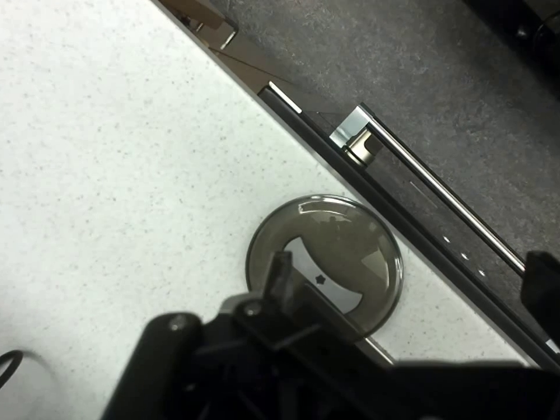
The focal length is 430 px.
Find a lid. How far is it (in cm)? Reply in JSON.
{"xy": [340, 242], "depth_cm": 29.5}
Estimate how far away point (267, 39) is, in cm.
108.9
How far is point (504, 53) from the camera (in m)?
1.029
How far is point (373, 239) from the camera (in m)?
0.294
